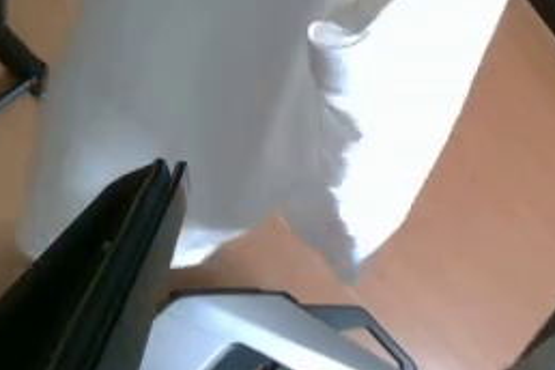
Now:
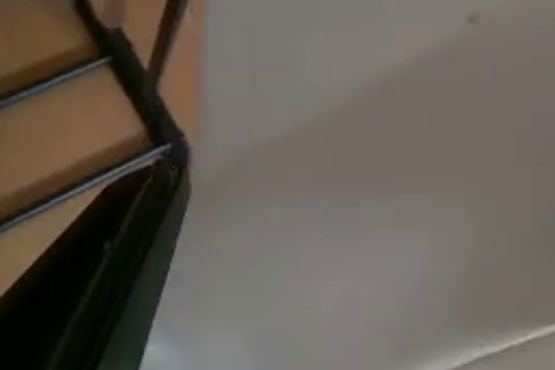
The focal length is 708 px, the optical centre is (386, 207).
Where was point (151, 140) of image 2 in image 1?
[15, 77]
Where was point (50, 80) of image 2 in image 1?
out of view
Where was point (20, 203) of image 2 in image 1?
out of view
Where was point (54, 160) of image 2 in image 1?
out of view
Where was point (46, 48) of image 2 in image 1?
out of view
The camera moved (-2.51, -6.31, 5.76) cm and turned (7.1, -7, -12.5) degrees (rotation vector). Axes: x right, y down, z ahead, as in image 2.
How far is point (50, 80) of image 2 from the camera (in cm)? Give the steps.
Match in image 1: out of view, so can't triangulate
Estimated depth ≈ 107.8 cm
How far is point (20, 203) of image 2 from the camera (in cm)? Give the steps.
Match in image 1: out of view, so can't triangulate
Estimated depth ≈ 104.0 cm
